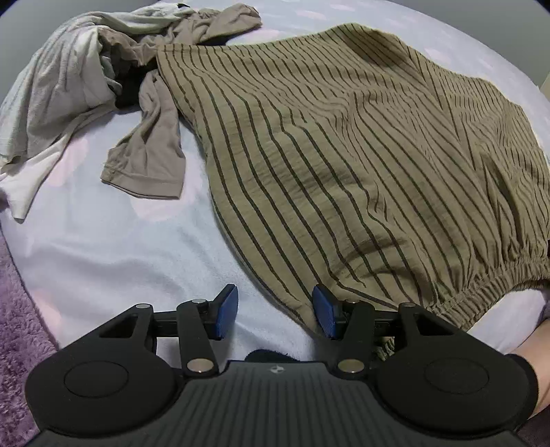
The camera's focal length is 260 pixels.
For this image, determine the depth of the point at (427, 311).
about 3.2in

Which object lies further away from the lens, the point at (357, 41) or the point at (325, 338)?
the point at (357, 41)

what depth is the point at (338, 63) at
about 11.3in

Camera-to-point at (299, 324) range?
about 6.0in

Can you tell how far the point at (93, 194) is from the camera?
about 7.4in

Judging from the image, how far is the point at (321, 277) from the point at (93, 194)?
about 8.3in

Estimate the distance that separates the point at (299, 324) and the point at (325, 338).
about 0.8in

